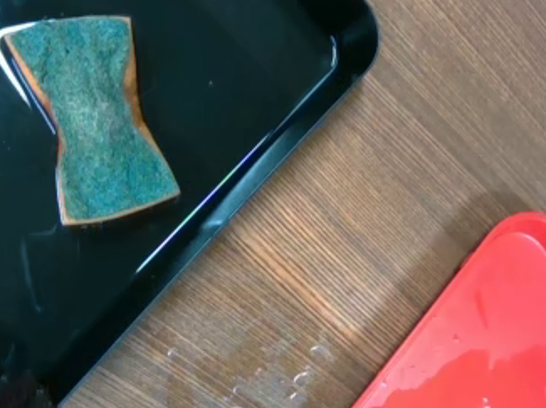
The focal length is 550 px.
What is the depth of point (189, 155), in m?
0.29
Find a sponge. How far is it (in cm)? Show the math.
Location: (73, 54)
Opposite edges: (64, 20), (121, 215)
Apparent size = √((121 - 64)² + (215 - 20)²) = 203 px
Real size ≈ 8.9 cm
Depth = focal length × real size / apparent size = 550 × 8.9 / 203 = 24.1 cm
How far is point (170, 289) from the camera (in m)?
0.29
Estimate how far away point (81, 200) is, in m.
0.24
